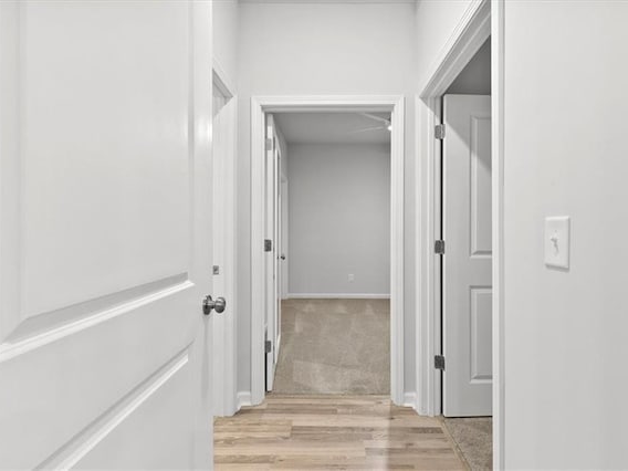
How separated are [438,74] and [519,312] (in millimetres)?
1412

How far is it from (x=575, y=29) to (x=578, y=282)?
59 cm

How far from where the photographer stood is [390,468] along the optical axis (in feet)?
6.53

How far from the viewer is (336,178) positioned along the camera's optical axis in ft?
23.1

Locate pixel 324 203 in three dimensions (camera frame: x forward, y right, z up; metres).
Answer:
(7.04, 0.17, 0.51)

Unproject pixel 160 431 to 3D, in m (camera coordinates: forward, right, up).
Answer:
(0.96, -0.33, -0.43)

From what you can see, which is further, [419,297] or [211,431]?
[419,297]

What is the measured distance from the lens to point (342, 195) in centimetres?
703

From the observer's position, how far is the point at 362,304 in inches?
253

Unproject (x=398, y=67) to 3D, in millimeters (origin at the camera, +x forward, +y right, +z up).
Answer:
(2684, 526, 1039)

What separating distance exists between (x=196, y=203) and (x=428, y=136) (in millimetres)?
1757

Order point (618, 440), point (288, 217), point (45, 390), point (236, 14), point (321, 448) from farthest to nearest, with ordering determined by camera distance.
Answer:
point (288, 217)
point (236, 14)
point (321, 448)
point (618, 440)
point (45, 390)

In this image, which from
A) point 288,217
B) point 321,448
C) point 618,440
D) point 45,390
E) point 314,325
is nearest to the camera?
point 45,390

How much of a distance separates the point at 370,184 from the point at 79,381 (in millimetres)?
6545

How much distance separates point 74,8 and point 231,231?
194 centimetres

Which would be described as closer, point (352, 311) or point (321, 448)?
point (321, 448)

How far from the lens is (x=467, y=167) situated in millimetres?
2512

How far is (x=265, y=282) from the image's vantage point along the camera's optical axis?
113 inches

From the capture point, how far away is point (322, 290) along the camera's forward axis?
7.09 m

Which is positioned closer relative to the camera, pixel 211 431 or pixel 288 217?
pixel 211 431

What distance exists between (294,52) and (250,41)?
282 mm

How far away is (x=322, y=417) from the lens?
255cm

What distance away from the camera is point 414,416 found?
8.30 feet
